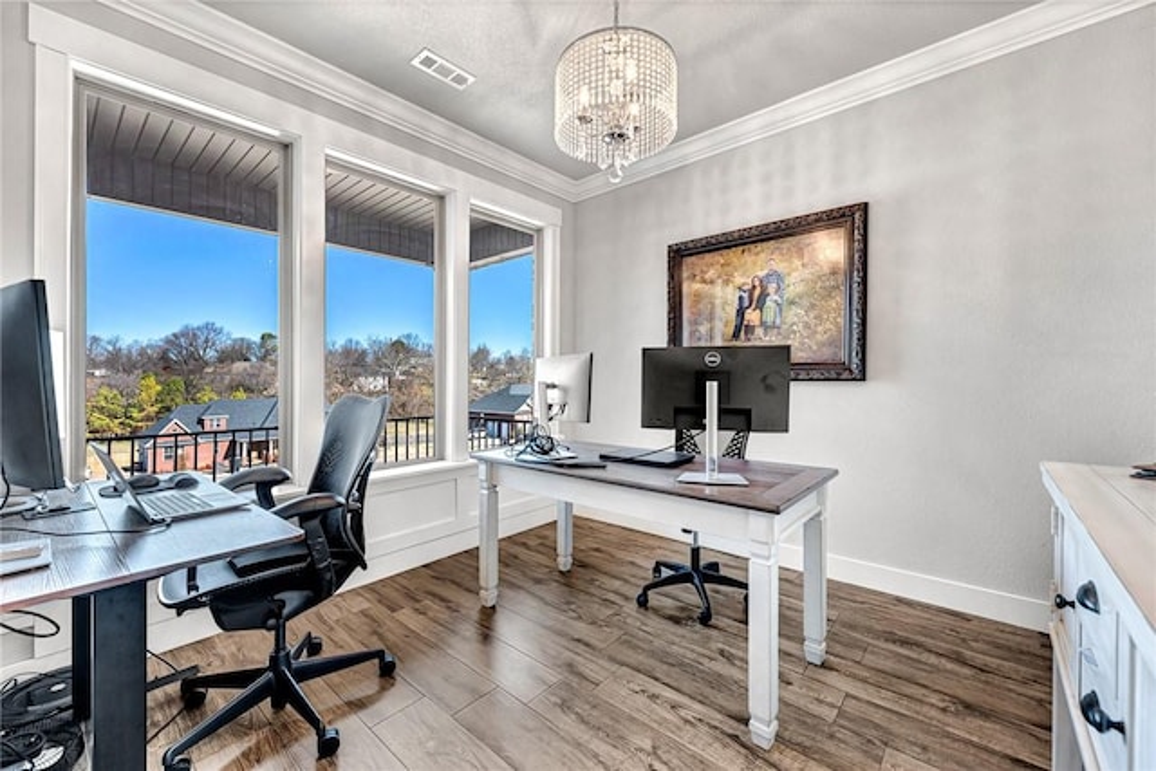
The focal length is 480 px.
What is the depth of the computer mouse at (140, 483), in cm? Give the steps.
Opposite edges: (114, 483), (160, 481)
Real span ≈ 16.2 cm
Span in the image = √((160 - 114)² + (483 - 481)²) = 46 px
Distance from the camera = focal length · real span / span in the image = 480 · 16.2 / 46 = 169.0 cm
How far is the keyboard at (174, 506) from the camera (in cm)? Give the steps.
Opposite edges: (142, 513), (209, 503)
Real span ≈ 20.3 cm
Span in the image = √((209 - 142)² + (513 - 503)²) = 68 px
Distance from the camera = focal length · real span / span in the image = 480 · 20.3 / 68 = 143.3 cm
